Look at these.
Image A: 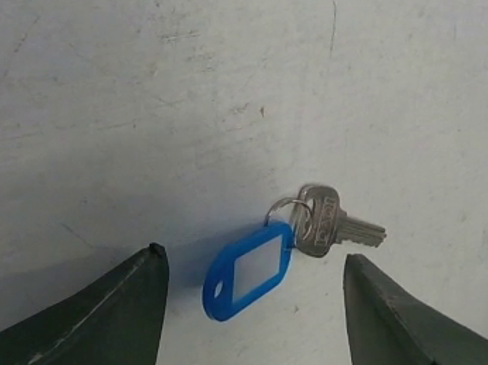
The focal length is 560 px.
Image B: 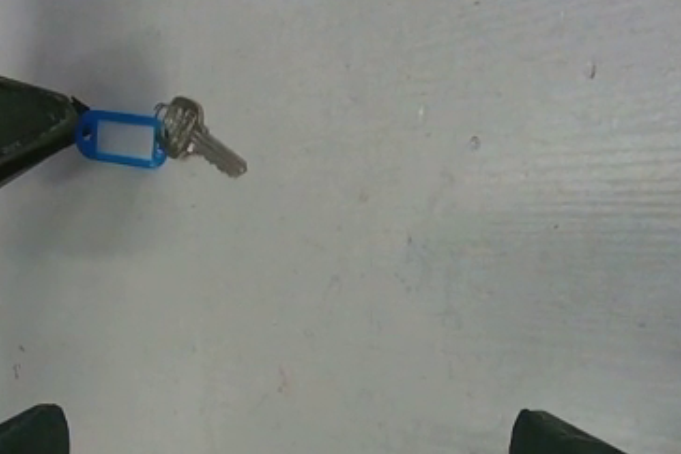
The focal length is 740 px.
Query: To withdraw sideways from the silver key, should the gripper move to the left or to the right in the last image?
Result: right
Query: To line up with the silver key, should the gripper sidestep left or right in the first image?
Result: right
